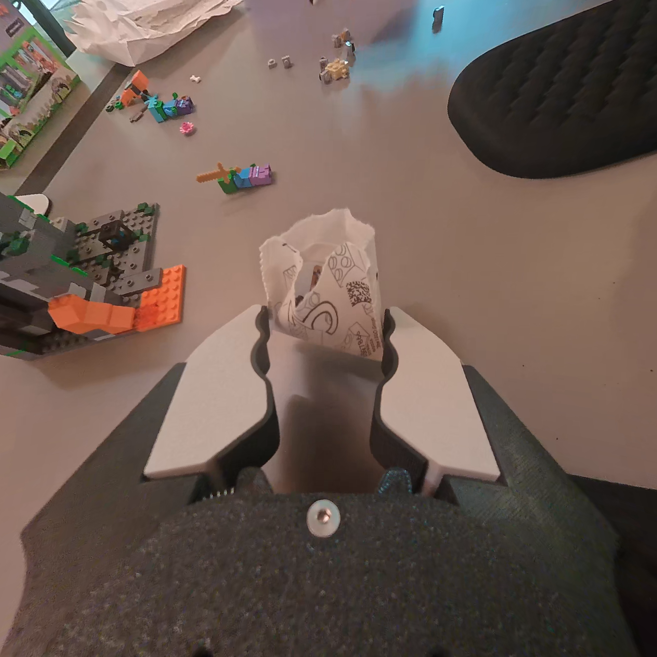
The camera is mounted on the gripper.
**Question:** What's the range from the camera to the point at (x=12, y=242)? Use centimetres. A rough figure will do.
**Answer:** 14

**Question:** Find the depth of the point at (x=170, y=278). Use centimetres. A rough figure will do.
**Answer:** 21

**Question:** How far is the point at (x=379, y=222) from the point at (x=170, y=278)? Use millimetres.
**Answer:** 158

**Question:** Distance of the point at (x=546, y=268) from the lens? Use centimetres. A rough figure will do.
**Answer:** 15

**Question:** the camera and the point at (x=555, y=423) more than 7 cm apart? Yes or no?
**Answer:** yes

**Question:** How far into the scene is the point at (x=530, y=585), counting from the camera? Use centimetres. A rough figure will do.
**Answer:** 4

